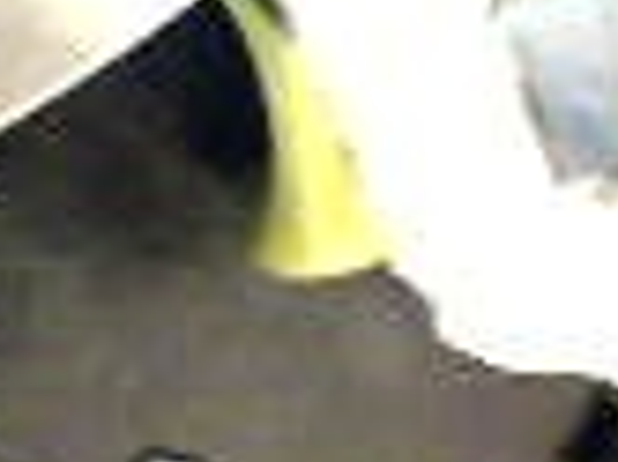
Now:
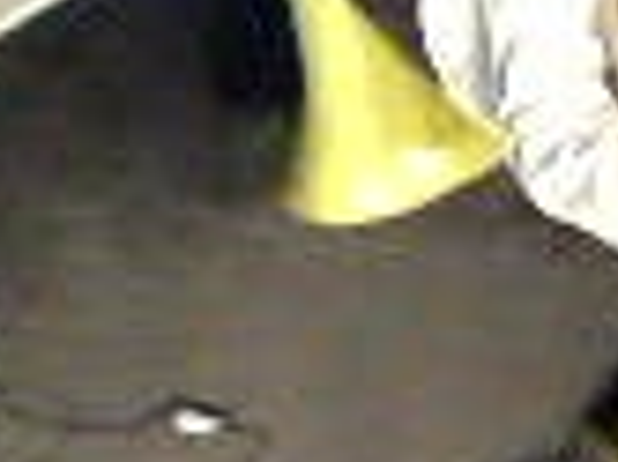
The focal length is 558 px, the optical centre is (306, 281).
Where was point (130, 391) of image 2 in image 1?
[107, 442]
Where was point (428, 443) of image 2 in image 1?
out of view
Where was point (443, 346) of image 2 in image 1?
[414, 392]
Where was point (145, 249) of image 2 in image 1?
[121, 303]
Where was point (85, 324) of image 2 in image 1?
[62, 376]
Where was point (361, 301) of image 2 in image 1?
[332, 351]
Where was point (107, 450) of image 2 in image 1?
out of view
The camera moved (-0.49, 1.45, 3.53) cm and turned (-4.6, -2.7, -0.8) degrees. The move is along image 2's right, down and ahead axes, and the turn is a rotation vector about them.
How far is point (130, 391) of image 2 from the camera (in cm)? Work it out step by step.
Same point in image 1: (107, 442)
Lens distortion: too large to triangulate
Estimated depth ≈ 121.0 cm
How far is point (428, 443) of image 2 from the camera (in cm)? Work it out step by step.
Same point in image 1: out of view, so can't triangulate
Estimated depth ≈ 187.7 cm
